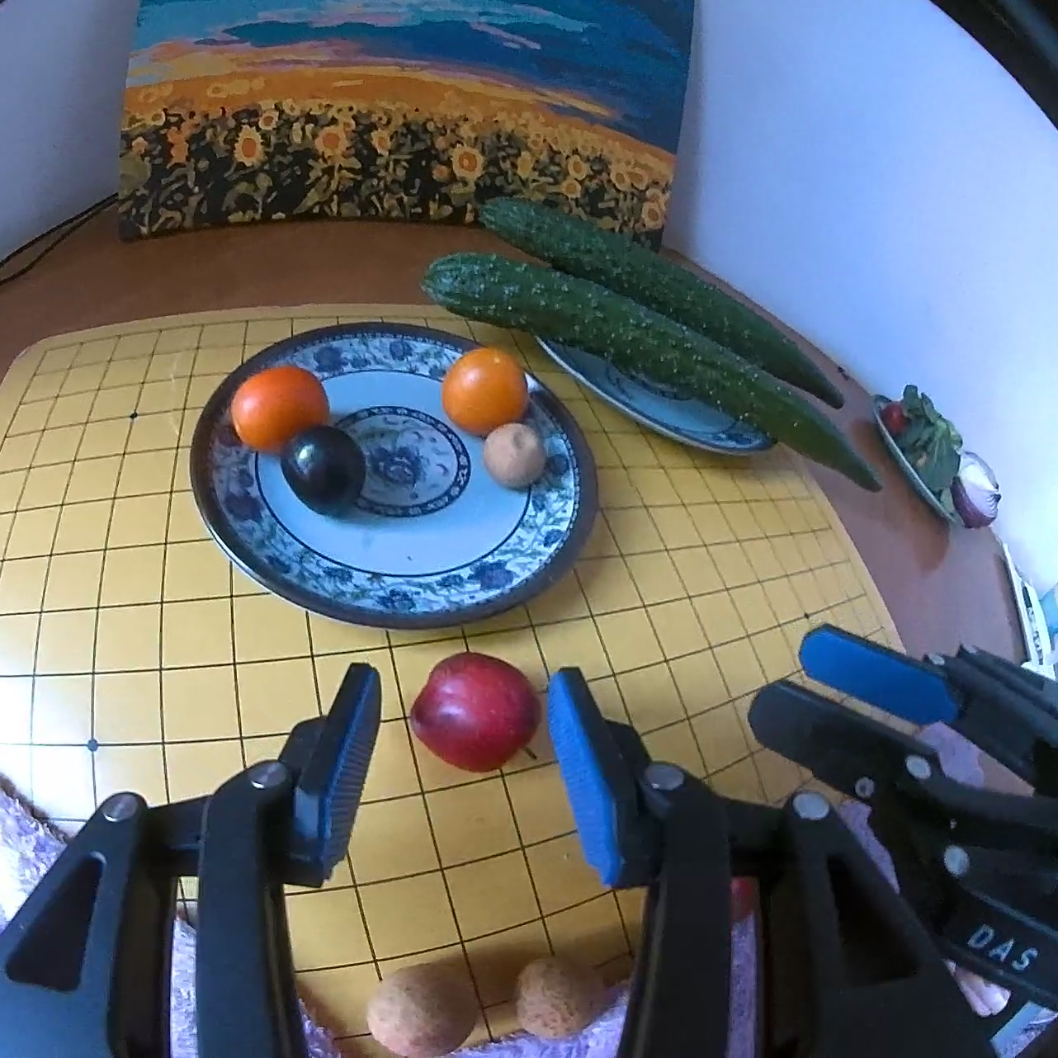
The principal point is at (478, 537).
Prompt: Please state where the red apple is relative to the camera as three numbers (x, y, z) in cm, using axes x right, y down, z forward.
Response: 0.3, 4.1, 11.4

